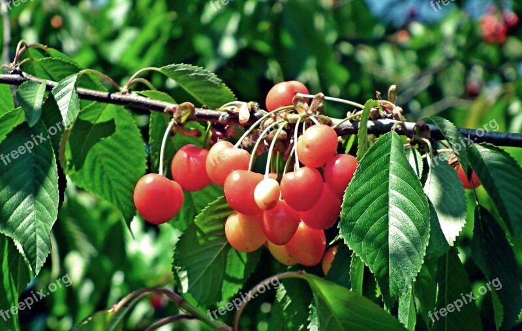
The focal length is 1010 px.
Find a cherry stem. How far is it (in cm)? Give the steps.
Location: (335, 100)
Edge pixels: (295, 94), (363, 105)
Span in pixels = √((363 − 295)² + (105 − 94)²) = 69 px
Physical span ≈ 2.9 cm
Depth = focal length × physical span / span in pixels = 1010 × 2.9 / 69 = 42.4 cm
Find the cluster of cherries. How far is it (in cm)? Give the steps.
Location: (497, 25)
Edge pixels: (483, 37), (513, 12)
Span in pixels = √((513 − 483)² + (37 − 12)²) = 39 px
Physical span ≈ 5.2 cm
Depth = focal length × physical span / span in pixels = 1010 × 5.2 / 39 = 134.7 cm
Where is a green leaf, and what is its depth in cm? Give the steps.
Location: (386, 216)
Edge pixels: (381, 137), (391, 305)
Span in pixels = √((391 − 381)² + (305 − 137)²) = 168 px
Physical span ≈ 6.3 cm
Depth = focal length × physical span / span in pixels = 1010 × 6.3 / 168 = 37.9 cm
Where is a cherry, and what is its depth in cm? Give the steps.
Location: (158, 198)
Edge pixels: (139, 180), (175, 215)
Span in pixels = √((175 − 139)² + (215 − 180)²) = 50 px
Physical span ≈ 2.2 cm
Depth = focal length × physical span / span in pixels = 1010 × 2.2 / 50 = 44.4 cm
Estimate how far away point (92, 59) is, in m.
0.87
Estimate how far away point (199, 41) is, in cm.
83.3
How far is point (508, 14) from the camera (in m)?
1.40
